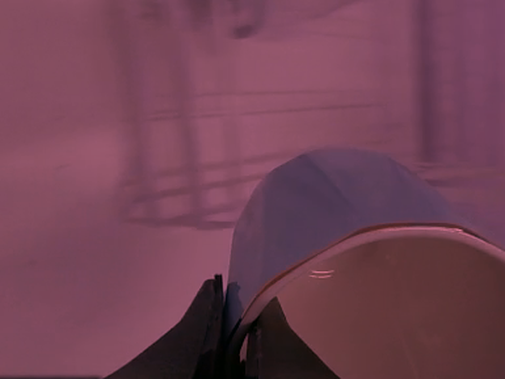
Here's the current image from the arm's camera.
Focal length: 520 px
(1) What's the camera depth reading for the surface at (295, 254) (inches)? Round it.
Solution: I'd say 4 in.
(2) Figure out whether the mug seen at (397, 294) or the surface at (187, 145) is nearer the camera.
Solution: the mug seen at (397, 294)
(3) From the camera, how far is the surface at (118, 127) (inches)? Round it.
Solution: Roughly 17 in.
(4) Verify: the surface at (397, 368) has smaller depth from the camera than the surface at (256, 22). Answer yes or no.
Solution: yes
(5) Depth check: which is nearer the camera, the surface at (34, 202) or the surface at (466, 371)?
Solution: It's the surface at (466, 371).
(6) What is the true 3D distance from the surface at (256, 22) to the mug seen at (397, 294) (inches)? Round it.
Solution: The distance is about 16 in.
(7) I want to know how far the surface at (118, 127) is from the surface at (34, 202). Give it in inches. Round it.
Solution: Roughly 4 in.
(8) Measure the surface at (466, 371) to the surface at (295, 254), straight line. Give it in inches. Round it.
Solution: 3 in or so.
